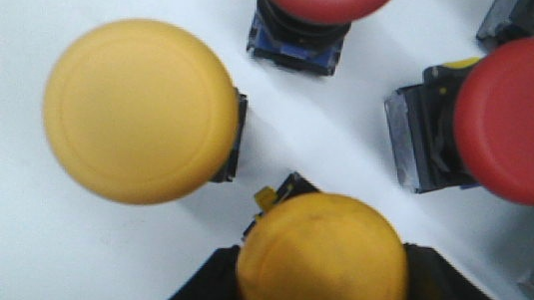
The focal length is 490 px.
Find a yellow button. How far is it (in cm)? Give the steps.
Position in the image: (141, 98)
Endpoints: (141, 20), (141, 202)
Size in pixels = 202 − 20 = 182 px
Real size ≈ 3.7 cm
Distance from the camera = focal length × real size ÷ size in pixels = 490 × 3.7 ÷ 182 = 10.0 cm
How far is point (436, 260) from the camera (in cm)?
10.9
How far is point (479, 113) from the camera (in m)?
0.109
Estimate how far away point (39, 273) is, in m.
0.169
